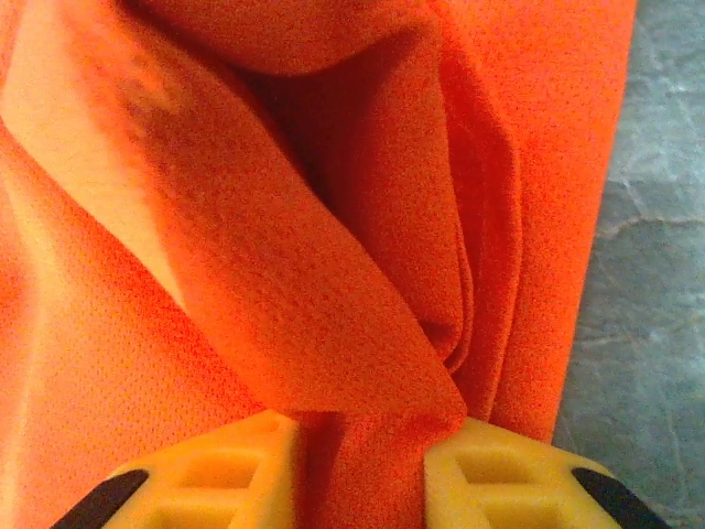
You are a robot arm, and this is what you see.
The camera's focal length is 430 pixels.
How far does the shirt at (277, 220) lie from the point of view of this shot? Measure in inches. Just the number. 3
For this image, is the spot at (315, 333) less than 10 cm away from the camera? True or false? true
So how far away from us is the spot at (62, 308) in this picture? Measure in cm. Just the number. 10
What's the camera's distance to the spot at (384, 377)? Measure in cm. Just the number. 7
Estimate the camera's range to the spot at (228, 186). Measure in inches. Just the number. 3
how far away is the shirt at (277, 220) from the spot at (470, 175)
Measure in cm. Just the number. 4
